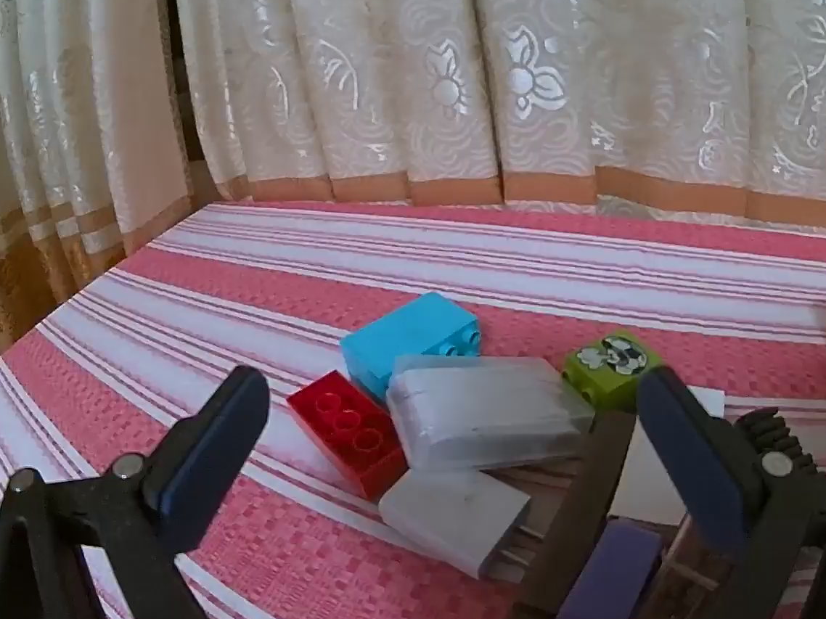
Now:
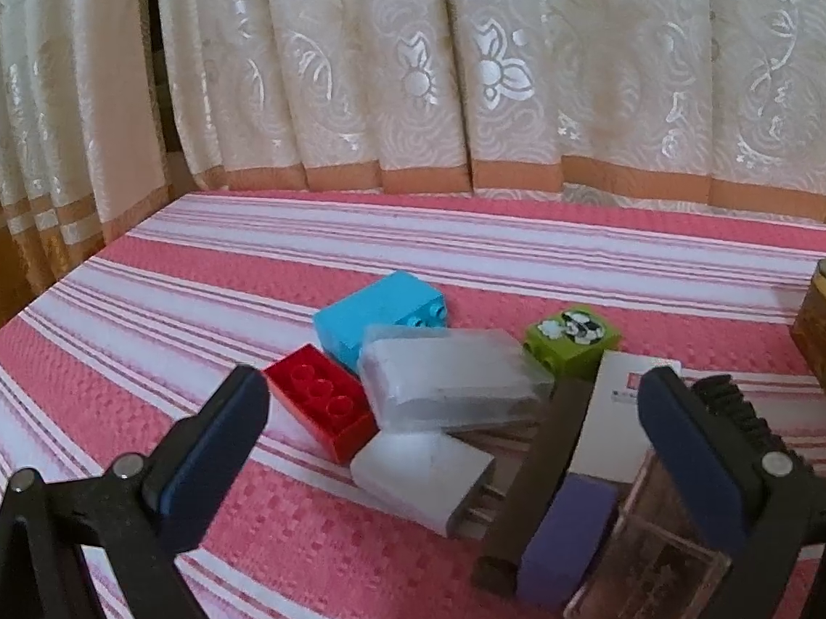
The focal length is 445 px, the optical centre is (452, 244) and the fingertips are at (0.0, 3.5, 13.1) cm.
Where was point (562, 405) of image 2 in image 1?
[602, 438]
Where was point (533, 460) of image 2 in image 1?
[572, 499]
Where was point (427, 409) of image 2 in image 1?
[461, 448]
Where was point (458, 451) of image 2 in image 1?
[493, 489]
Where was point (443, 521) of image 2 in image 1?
[476, 563]
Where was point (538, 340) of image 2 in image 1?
[577, 369]
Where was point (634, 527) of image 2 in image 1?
[677, 575]
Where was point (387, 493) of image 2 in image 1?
[417, 532]
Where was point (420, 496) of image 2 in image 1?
[453, 536]
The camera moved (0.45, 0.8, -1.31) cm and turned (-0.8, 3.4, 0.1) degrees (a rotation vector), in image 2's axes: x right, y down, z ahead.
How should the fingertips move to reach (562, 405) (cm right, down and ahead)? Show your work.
In image 1: (602, 438)
Lens distortion: too large to triangulate
Depth by eye ≈ 17.5 cm
Right of the camera ≈ 4.6 cm
Down from the camera ≈ 6.8 cm
Offset = (right, down, depth) − fingertips = (4.6, 6.8, 17.5) − (0.0, 3.5, 13.1) = (4.6, 3.3, 4.4) cm
Between the fingers? no
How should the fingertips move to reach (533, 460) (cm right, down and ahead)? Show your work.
In image 1: (572, 499)
Lens distortion: too large to triangulate
Depth by eye ≈ 15.1 cm
Right of the camera ≈ 3.0 cm
Down from the camera ≈ 8.1 cm
Offset = (right, down, depth) − fingertips = (3.0, 8.1, 15.1) − (0.0, 3.5, 13.1) = (3.0, 4.6, 2.0) cm
Between the fingers? no
